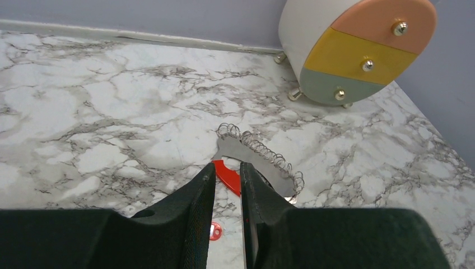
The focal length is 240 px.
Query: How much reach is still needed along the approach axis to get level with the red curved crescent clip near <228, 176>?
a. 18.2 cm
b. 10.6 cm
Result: b
